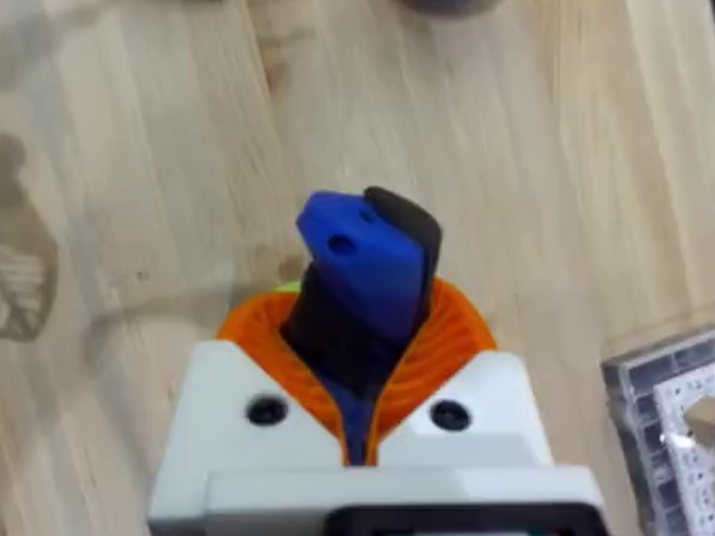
Is point (562, 444) nearer to the camera than point (9, 276), or the other way round?
1. point (9, 276)
2. point (562, 444)
1.
how far away is point (598, 285) from the camera in this shot
1. 47.5 centimeters
2. 74.6 centimeters
3. 30.2 centimeters
4. 117.2 centimeters
1.
From where the camera sits, does point (566, 228) lie nearer than point (309, 351)?
1. Yes
2. No
2.
